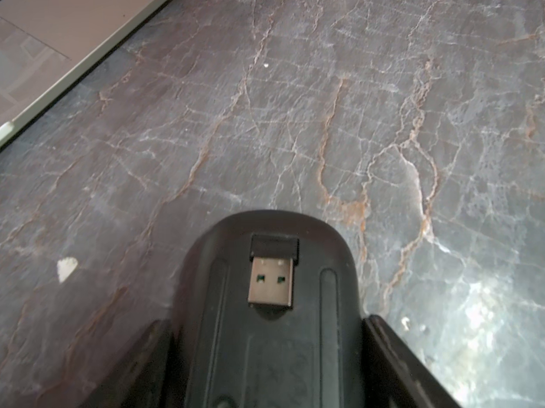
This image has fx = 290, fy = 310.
1. How much should the claw move across and up or down to aim at the wireless mouse receiver seen at (270, 277)?
right 0.1 cm; up 2.2 cm
